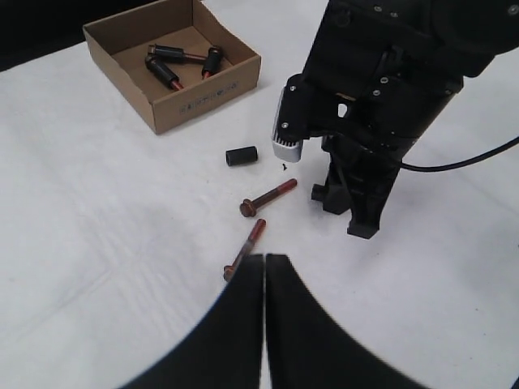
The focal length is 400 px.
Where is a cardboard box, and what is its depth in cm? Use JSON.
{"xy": [207, 92], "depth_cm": 45.5}
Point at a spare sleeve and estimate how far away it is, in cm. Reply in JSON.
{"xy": [241, 156], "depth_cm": 43.7}
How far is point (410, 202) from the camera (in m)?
0.449
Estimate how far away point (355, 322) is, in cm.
36.9
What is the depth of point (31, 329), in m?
0.332
